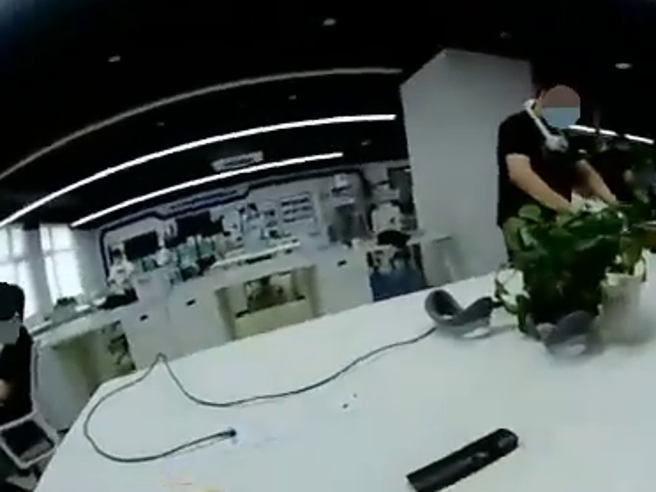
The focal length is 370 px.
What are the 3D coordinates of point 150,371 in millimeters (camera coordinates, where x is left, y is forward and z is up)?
(556, 992, -333)

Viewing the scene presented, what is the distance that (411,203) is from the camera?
4.354m

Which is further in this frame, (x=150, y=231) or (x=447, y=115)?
(x=150, y=231)

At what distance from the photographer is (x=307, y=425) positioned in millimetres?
545

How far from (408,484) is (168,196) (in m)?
4.556

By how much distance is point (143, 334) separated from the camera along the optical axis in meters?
2.502

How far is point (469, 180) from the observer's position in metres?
3.100

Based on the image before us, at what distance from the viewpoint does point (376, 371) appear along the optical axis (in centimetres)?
69.2

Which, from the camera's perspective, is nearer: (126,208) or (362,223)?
(362,223)

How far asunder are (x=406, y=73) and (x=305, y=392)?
153.63 inches

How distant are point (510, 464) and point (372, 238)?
113.96 inches

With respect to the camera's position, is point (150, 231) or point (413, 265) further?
point (150, 231)

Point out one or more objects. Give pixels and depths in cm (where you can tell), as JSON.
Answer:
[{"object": "person", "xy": [544, 164]}, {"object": "slim black remote control", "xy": [462, 462], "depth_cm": 35.5}, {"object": "potted green plant", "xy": [568, 267], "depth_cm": 61.3}, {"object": "grey headset", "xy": [459, 314], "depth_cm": 76.3}, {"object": "black cable", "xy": [187, 394]}]

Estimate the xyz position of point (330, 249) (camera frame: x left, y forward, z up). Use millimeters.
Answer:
(-20, 2912, -28)

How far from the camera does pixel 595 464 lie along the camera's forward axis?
281 millimetres

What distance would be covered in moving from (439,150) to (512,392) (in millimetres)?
3281

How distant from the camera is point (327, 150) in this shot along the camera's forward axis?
4.507 meters

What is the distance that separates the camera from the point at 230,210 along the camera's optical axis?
4.297m
